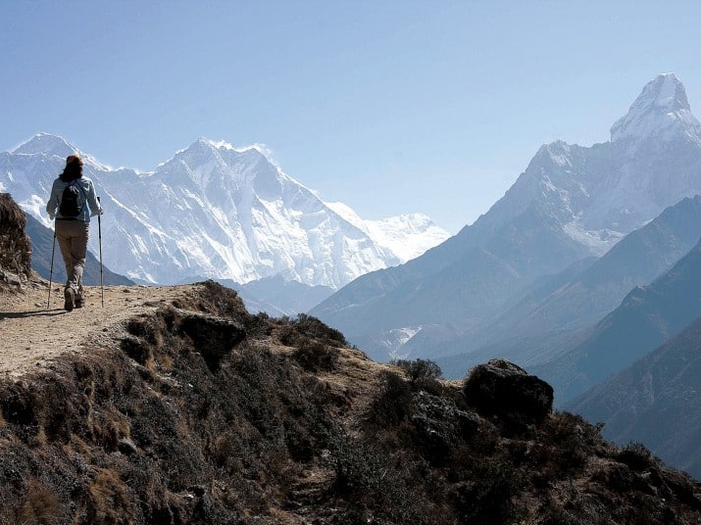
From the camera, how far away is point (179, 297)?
19216 millimetres

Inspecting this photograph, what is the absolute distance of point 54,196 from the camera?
16.2 meters

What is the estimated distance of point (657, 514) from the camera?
19.5 m

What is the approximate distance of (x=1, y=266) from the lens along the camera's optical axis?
18.0m

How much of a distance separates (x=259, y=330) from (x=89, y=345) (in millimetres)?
11190

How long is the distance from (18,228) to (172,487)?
1145cm

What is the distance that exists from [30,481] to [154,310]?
8.28m

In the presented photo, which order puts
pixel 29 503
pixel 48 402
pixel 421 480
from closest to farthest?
pixel 29 503
pixel 48 402
pixel 421 480

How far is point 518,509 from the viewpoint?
1682cm

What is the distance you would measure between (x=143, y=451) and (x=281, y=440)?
511 cm

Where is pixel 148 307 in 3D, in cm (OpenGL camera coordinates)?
(-523, -116, -1691)

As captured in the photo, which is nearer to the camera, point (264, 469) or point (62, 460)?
point (62, 460)

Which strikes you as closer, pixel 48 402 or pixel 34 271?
pixel 48 402

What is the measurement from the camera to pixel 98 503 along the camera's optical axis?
356 inches

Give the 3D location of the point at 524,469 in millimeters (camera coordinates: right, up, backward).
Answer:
(5222, -6242, -19412)

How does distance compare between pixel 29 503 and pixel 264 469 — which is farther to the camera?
pixel 264 469

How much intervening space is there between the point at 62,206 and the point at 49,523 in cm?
991

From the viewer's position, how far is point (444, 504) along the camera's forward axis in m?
16.1

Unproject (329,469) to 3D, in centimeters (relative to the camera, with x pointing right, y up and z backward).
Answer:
(-49, -497, -1556)

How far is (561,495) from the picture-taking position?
61.3 ft

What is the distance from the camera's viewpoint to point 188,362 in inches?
618

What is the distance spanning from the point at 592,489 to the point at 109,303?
1515cm

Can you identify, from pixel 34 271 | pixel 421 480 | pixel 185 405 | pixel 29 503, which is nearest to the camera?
pixel 29 503
